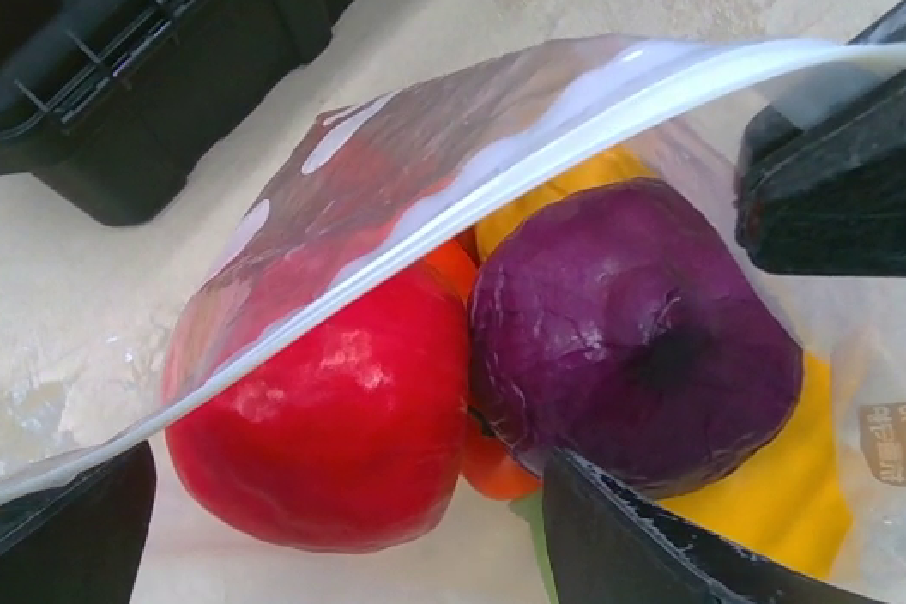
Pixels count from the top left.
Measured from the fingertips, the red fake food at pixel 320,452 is 0.6 cm away.
